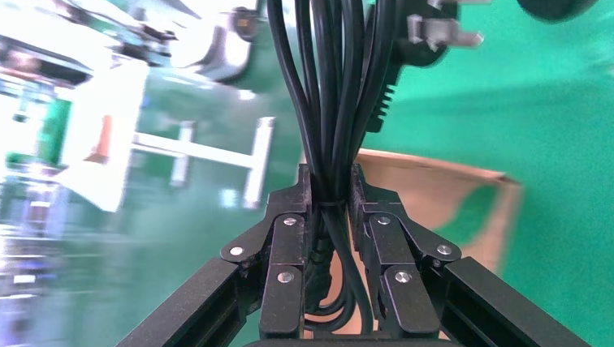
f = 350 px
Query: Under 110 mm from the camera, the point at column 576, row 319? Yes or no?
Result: no
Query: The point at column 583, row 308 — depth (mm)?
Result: roughly 266 mm
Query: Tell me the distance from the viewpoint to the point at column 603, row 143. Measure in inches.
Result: roughly 10.6 in
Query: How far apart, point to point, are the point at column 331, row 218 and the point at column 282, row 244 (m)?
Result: roughly 0.050 m
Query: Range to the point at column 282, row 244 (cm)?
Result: roughly 10.8 cm
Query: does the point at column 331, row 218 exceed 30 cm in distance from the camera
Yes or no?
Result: no
